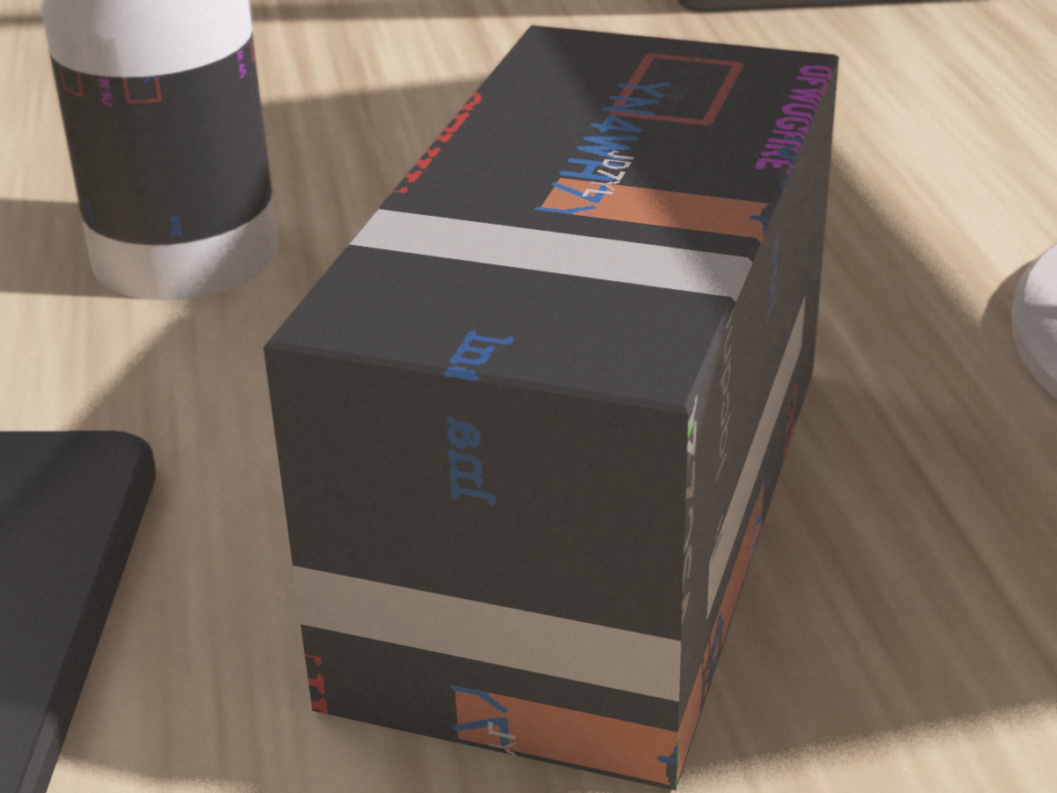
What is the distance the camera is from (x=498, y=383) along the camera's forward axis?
9.25 inches

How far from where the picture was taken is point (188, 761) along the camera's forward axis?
27.8 cm

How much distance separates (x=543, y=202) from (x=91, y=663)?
0.372 ft

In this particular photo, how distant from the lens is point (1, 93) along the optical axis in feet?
1.660

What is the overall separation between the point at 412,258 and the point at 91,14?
0.142 meters

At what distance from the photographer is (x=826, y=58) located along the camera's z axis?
0.325 meters

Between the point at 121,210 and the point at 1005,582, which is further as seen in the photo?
the point at 121,210

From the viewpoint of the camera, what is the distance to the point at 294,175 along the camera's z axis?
1.495 ft

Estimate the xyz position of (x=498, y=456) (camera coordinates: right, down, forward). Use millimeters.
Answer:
(-4, 9, 242)

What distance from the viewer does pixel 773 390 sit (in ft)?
1.015

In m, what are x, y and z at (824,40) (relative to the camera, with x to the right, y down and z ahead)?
(0.092, -0.111, 0.524)

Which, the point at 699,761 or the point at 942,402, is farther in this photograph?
the point at 942,402

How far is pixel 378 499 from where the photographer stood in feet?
0.834

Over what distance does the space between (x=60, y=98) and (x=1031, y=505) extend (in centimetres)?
23.2

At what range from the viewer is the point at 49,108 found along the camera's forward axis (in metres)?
0.496

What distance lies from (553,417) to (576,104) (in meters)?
0.094

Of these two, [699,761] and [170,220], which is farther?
[170,220]
